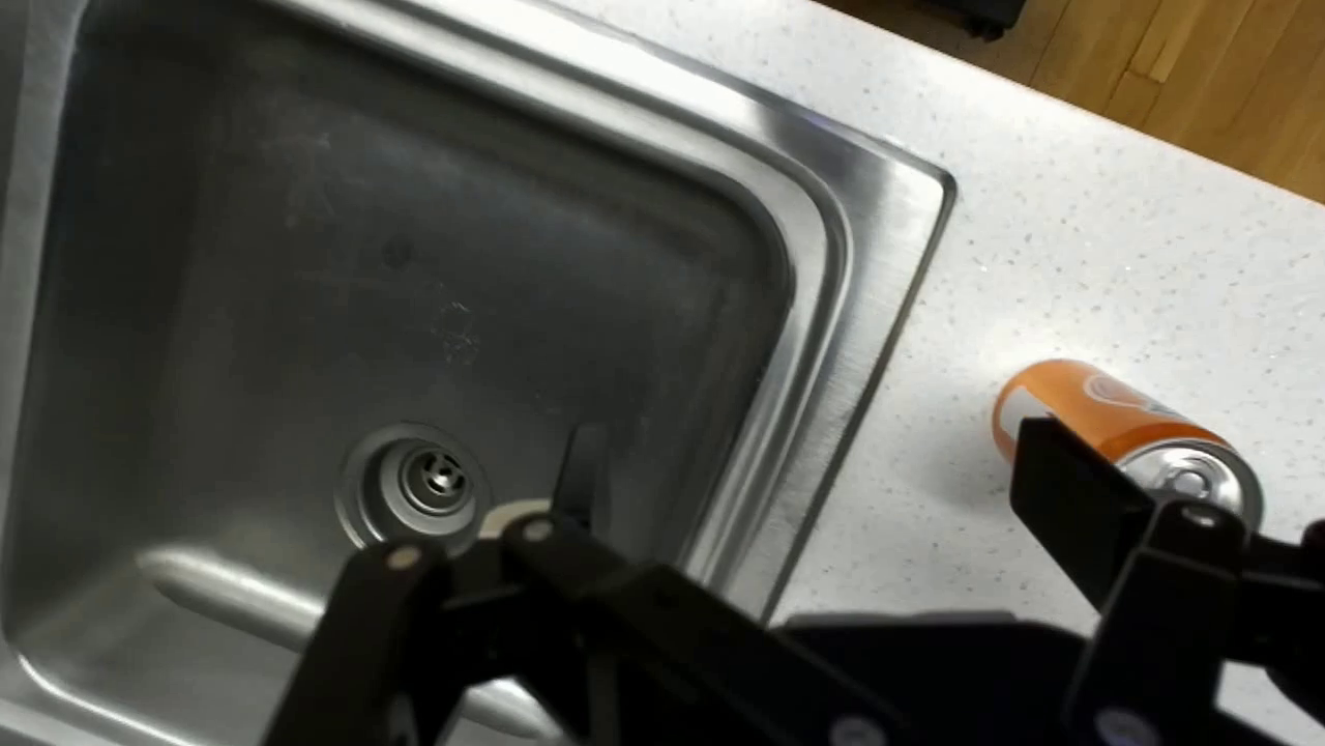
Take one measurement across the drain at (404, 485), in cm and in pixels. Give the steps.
Real size ≈ 10.3 cm
Edges: (342, 480), (487, 492)
Size in pixels = √((487 - 342)² + (492 - 480)²) = 145 px
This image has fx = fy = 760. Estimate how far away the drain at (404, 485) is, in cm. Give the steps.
Depth = focal length × real size / size in pixels = 760 × 10.3 / 145 = 54.0 cm
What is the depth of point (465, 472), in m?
0.53
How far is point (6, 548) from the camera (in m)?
0.42
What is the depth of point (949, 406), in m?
0.37
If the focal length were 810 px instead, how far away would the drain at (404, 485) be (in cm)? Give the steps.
Depth = focal length × real size / size in pixels = 810 × 10.3 / 145 = 57.5 cm
